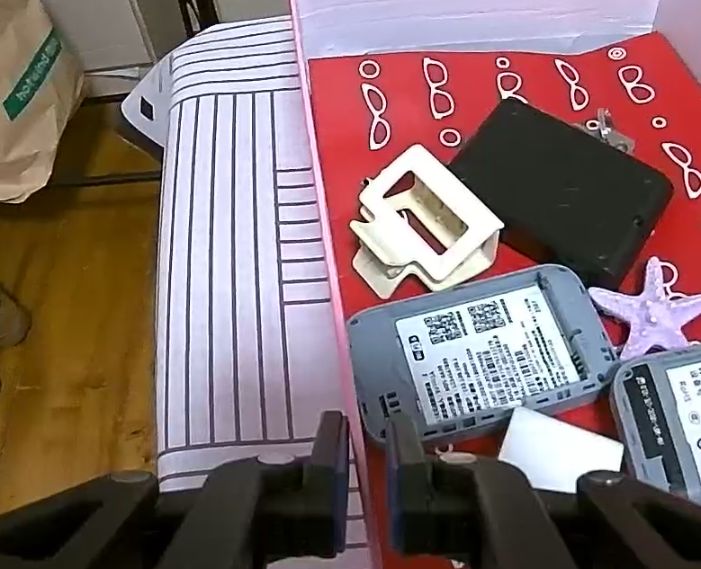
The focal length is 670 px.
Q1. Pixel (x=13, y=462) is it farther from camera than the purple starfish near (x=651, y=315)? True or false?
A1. True.

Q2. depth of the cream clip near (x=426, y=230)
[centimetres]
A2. 27.5 cm.

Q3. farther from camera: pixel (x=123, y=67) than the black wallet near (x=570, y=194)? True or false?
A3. True.

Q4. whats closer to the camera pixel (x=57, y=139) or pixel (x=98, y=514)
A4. Pixel (x=98, y=514).

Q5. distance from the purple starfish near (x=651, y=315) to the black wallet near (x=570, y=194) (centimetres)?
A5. 6.2 cm.

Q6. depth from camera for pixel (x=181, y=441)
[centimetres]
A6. 25.4 cm.

